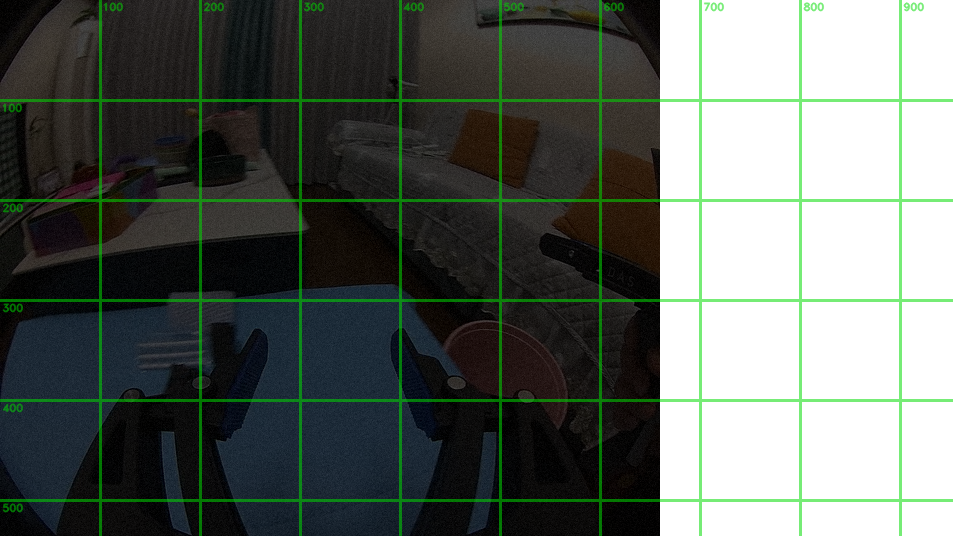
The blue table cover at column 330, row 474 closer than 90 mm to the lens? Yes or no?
no
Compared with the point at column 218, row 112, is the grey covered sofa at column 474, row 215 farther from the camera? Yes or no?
no
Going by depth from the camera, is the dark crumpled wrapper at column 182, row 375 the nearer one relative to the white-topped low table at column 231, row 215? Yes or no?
yes
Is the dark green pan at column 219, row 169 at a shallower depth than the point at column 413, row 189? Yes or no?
yes
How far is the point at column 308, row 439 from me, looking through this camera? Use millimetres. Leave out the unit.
192
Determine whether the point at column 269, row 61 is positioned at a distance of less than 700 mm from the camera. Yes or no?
no
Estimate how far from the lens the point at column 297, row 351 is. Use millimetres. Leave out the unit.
280
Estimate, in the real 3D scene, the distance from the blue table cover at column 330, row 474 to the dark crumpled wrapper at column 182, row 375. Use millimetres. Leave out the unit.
168
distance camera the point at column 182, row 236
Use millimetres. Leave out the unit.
294
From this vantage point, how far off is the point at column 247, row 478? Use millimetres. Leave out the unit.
151
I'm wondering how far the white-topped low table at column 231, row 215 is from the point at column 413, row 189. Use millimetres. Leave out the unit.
737
